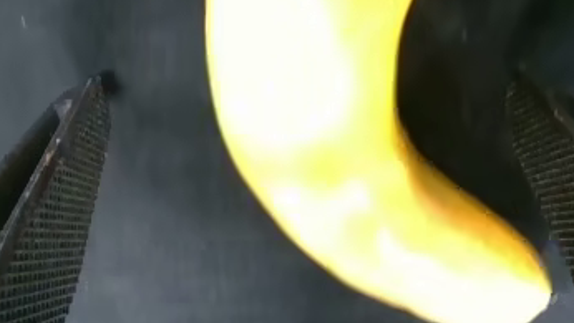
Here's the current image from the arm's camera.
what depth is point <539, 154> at 10.9 centimeters
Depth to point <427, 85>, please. 13.3 centimeters
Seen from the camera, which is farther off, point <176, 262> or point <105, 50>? point <176, 262>
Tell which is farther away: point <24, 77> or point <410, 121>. point <410, 121>
